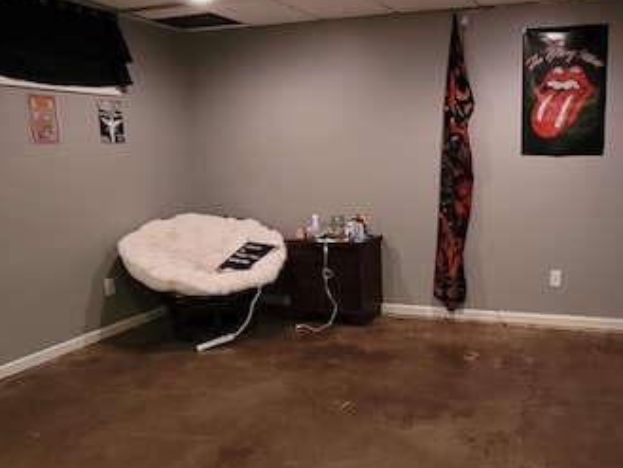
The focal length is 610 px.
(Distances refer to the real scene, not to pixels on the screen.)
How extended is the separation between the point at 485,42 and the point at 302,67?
1391mm

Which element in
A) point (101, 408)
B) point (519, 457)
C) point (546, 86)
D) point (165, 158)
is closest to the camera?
point (519, 457)

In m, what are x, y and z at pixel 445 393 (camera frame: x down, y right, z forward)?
(0.84, 0.71, 3.14)

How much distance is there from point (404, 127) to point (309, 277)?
1.30 metres

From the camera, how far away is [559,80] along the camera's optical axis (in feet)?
12.9

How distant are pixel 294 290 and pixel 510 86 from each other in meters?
2.12

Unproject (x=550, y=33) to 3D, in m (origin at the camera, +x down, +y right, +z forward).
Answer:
(-1.32, 1.58, 3.90)

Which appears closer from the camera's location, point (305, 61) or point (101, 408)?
point (101, 408)

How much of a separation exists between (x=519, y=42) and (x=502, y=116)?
1.62 ft

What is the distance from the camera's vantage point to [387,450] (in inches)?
102

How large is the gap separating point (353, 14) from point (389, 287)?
6.63 feet

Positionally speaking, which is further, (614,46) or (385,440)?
(614,46)

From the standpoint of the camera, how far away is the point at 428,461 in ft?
8.13

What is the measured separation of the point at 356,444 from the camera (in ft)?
8.72

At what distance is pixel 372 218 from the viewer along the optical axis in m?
4.64

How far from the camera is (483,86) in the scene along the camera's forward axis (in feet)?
13.6

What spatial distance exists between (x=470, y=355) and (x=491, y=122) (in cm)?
162

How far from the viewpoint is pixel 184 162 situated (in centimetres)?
509

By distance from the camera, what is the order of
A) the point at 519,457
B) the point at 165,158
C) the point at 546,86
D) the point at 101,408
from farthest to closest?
1. the point at 165,158
2. the point at 546,86
3. the point at 101,408
4. the point at 519,457

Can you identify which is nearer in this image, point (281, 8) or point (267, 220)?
point (281, 8)

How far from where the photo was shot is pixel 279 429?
9.37ft

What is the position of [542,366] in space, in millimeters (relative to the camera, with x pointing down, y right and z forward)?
(769, 1343, 3425)

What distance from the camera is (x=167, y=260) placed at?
167 inches
